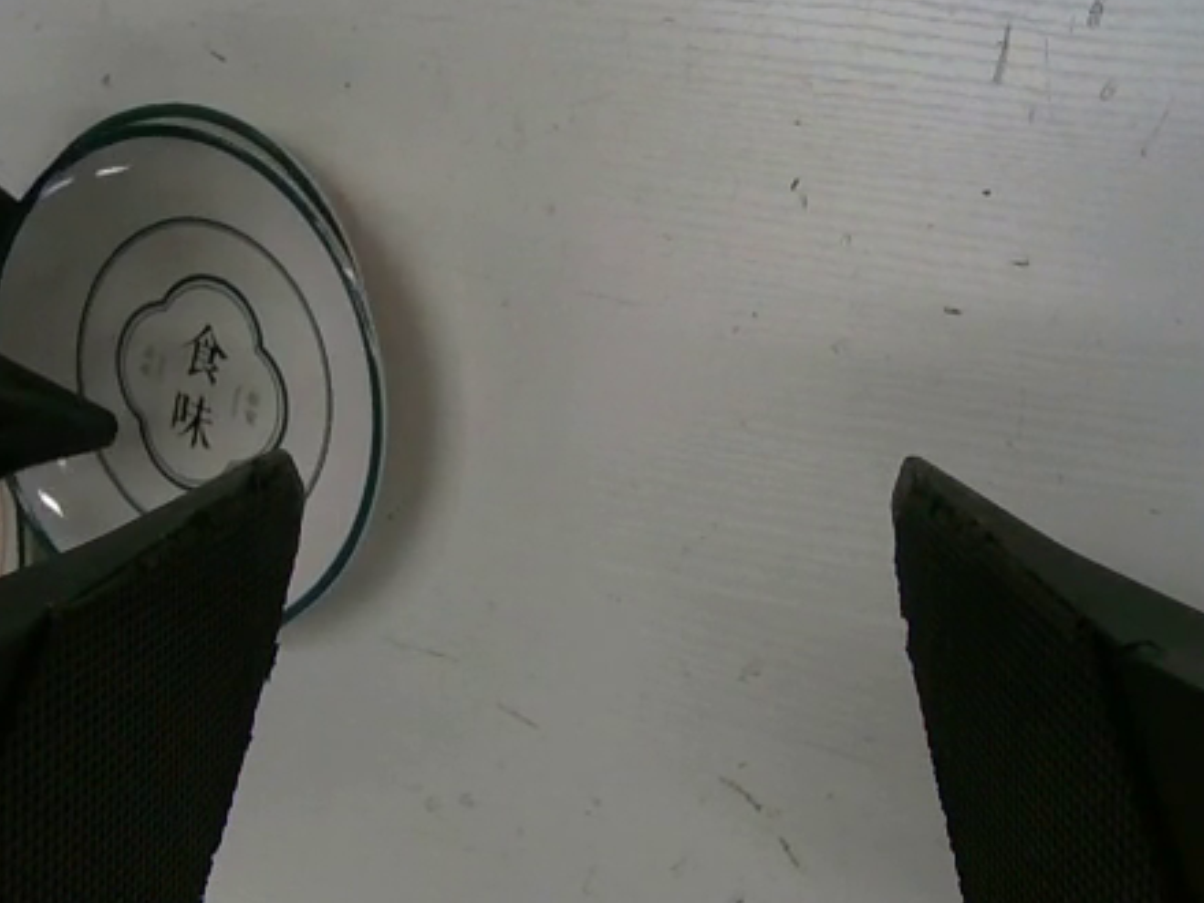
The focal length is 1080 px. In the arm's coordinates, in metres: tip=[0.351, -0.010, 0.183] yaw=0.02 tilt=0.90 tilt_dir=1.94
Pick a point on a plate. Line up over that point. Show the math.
Plate: at (173, 277)
Spot straight below the gripper: (859, 384)
Gap right in the image ≈ -0.261 m
Gap up in the image ≈ 0.031 m
Image right, in the arm's axes = (cos(yaw), sin(yaw)) = (cos(0.02), sin(0.02)) = (1.000, 0.020)
Image up, in the arm's axes = (-sin(yaw), cos(yaw)) = (-0.020, 1.000)
Move = gap right × image right + gap up × image up = -0.261 × (1.000, 0.020) + 0.031 × (-0.020, 1.000) = (-0.262, 0.026) m
Target = tip + move = (0.351, -0.010) + (-0.262, 0.026) = (0.089, 0.016) m
Distance to move = √((-0.262)² + 0.026²) = 0.263 m
Lined up to begin with (within 0.02 m)? 0.263 ≥ 0.02, so no
